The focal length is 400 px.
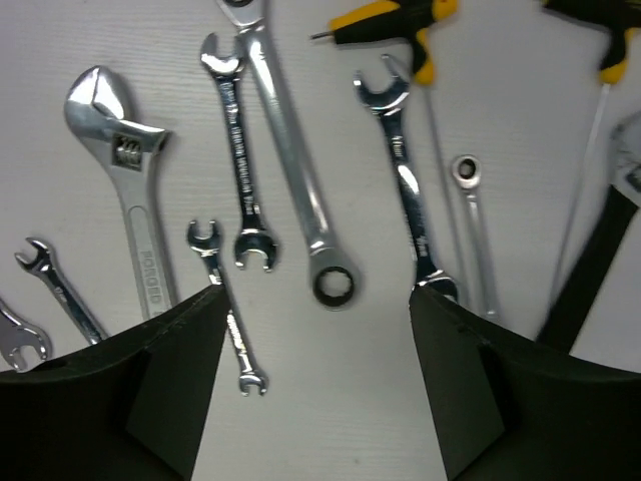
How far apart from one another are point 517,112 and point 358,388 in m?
0.215

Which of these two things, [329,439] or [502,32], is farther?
[329,439]

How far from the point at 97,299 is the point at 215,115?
0.154 meters

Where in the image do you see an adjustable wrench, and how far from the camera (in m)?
(135,209), 0.267 m

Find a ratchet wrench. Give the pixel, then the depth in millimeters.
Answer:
[300,170], 259 millimeters

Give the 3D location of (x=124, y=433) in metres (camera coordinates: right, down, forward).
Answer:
(-0.037, 0.037, 0.075)

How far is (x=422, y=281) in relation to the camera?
0.884 ft

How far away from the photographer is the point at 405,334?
27.7 centimetres

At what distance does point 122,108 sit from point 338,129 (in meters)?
0.140

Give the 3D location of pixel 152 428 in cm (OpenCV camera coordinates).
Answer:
(-3.7, 4.2, 8.7)

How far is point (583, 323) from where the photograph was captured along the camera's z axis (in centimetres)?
26.7

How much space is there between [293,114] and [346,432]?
0.751ft

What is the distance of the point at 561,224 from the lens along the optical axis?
0.261m

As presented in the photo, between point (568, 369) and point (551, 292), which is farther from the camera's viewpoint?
point (551, 292)

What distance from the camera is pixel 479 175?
25.6 centimetres

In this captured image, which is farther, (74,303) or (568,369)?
(74,303)

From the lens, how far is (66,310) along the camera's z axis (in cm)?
28.0

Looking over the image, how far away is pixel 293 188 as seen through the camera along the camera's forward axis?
26.2cm

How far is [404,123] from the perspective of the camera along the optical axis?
252 millimetres
